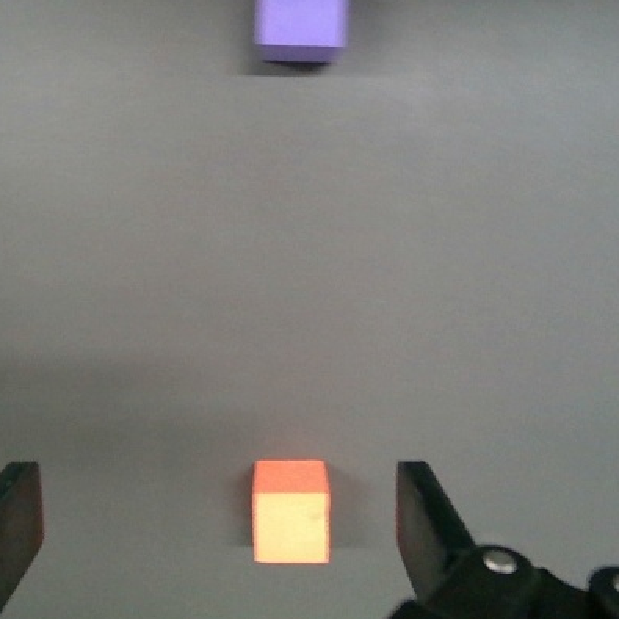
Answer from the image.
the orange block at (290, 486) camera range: 51.1 centimeters.
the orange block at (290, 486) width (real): 6.2 centimeters.
